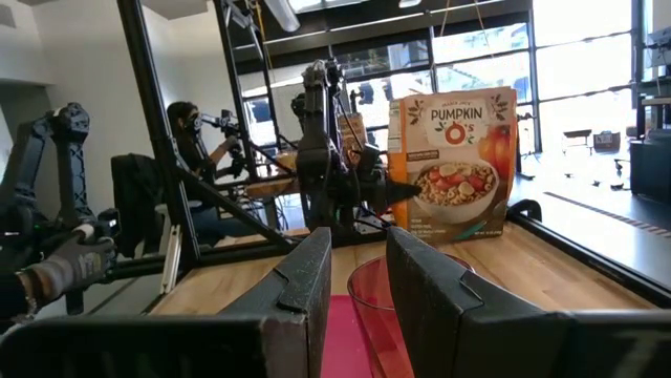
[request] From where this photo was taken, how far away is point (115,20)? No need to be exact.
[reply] Roughly 336 cm.
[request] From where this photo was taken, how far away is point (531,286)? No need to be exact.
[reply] Roughly 49 cm.
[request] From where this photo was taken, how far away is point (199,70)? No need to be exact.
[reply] Roughly 369 cm.
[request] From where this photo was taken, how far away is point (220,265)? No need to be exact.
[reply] Roughly 79 cm.
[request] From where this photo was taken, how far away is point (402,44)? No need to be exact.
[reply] Roughly 420 cm.
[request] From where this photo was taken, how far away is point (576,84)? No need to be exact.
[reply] Roughly 395 cm.
